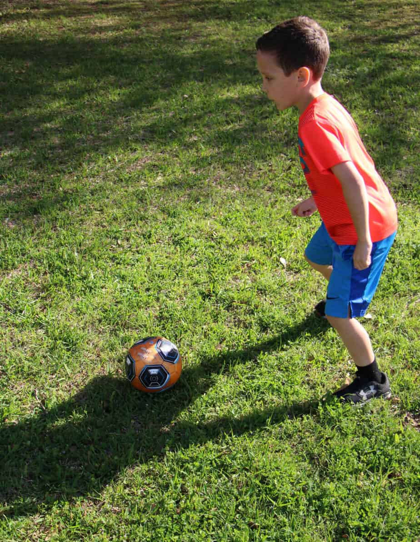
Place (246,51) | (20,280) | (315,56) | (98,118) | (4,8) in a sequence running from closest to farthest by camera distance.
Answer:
(315,56) → (20,280) → (98,118) → (246,51) → (4,8)

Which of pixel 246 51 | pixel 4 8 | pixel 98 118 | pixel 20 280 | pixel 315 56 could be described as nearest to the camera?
pixel 315 56

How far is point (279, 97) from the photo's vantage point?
2.63 meters

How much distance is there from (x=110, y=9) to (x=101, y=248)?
7990mm

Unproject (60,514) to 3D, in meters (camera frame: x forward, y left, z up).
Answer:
(2.58, 0.79, -1.28)

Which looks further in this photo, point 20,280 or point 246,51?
point 246,51

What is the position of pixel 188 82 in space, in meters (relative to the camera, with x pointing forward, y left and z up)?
(7.20, 0.31, 2.78)

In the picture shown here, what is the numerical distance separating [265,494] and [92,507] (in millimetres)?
926

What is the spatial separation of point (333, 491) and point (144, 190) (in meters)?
3.44

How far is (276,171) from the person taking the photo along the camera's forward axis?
17.5 feet

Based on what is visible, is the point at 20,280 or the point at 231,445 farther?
the point at 20,280

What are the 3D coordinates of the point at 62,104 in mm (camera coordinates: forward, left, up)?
(6656, 1999, 2268)

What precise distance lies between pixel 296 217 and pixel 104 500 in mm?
3051

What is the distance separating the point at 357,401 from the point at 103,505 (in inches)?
62.8

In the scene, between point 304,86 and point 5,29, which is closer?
point 304,86

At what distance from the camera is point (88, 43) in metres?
8.55

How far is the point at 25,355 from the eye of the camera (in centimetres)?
340

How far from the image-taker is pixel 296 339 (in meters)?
3.52

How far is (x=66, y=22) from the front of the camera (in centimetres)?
950

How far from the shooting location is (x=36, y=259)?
13.9 feet

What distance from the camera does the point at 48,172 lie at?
210 inches

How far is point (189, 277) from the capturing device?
13.3 ft

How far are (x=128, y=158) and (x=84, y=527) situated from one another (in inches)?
158
